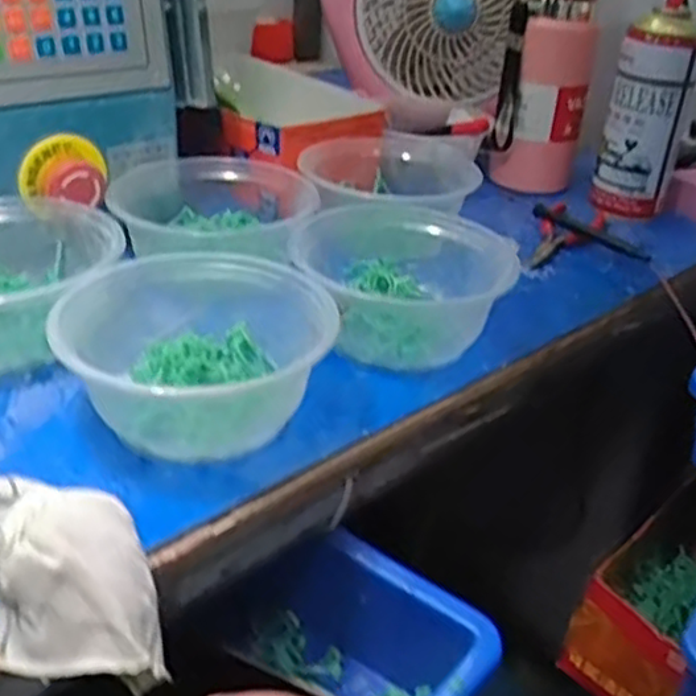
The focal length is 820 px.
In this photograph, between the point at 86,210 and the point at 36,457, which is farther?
the point at 86,210

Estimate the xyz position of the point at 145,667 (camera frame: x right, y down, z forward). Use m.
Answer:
(-0.072, 0.114, 0.295)

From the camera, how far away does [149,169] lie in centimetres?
57.6

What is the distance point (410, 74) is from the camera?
79.5 cm

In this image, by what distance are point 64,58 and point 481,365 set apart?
12.60 inches

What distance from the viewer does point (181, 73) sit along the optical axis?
0.574 meters

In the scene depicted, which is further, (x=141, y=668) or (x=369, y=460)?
(x=369, y=460)

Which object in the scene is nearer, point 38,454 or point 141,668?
point 141,668

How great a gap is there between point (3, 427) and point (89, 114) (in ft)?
0.744

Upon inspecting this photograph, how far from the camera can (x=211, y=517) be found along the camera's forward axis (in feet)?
1.235

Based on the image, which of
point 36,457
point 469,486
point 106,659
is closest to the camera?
point 106,659

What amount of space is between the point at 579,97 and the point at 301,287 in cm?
39.7

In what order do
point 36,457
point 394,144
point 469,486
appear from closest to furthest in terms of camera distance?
1. point 36,457
2. point 394,144
3. point 469,486

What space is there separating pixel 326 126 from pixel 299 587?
1.152ft

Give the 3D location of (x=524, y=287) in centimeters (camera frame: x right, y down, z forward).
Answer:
(12.7, -4.4, 58.1)

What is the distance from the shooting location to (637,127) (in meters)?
0.658

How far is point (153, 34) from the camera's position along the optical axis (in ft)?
1.781

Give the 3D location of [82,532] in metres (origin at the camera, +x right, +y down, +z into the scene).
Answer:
(-0.097, 0.068, 0.305)

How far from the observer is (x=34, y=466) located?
0.395 meters

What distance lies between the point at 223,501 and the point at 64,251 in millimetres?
219

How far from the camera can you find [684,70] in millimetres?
619

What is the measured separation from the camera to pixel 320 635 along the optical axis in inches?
18.44

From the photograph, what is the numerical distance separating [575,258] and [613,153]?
12.0cm
